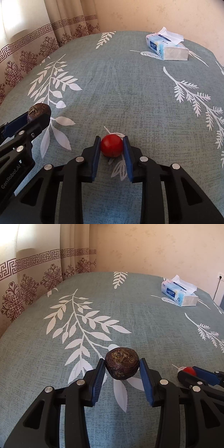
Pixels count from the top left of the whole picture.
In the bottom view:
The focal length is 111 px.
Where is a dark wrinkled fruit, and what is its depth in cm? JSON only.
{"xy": [122, 363], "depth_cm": 10.8}
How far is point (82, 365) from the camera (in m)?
0.157
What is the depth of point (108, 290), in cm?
35.7
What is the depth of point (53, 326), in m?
0.208
